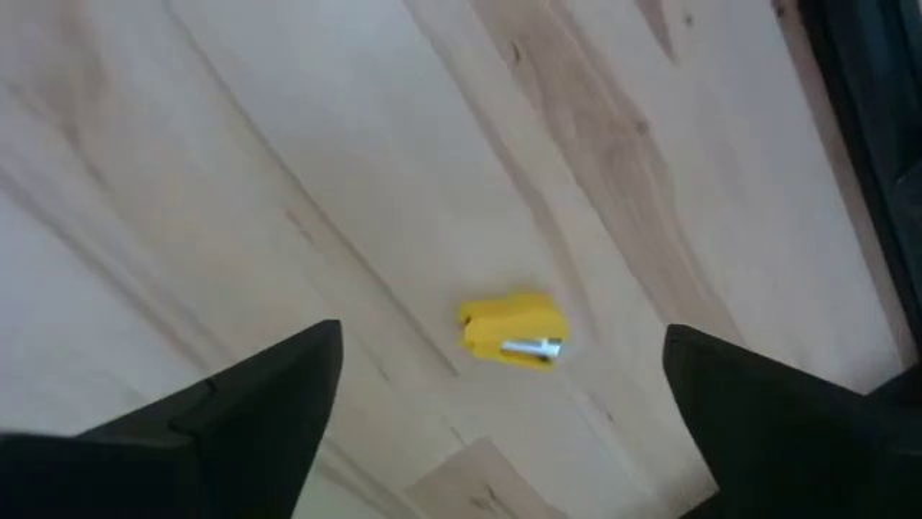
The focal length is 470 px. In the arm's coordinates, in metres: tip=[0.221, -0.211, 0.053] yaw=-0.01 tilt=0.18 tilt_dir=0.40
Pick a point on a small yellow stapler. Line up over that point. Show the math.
Small yellow stapler: pixel (516, 329)
Spot straight below the gripper: (463, 267)
Error right in the image ≈ 0.017 m
Error up in the image ≈ -0.020 m
Image right, in the arm's axes = (cos(yaw), sin(yaw)) = (cos(-0.01), sin(-0.01)) = (1.000, -0.010)
Image up, in the arm's axes = (-sin(yaw), cos(yaw)) = (0.010, 1.000)
Move = error right × image right + error up × image up = 0.017 × (1.000, -0.010) + (-0.020) × (0.010, 1.000) = (0.017, -0.020) m
Target = tip + move = (0.221, -0.211) + (0.017, -0.020) = (0.238, -0.231) m
Length of the move = √(0.017² + (-0.020)²) = 0.026 m
Lined up already (within 0.02 m)? 0.026 ≥ 0.02, so no
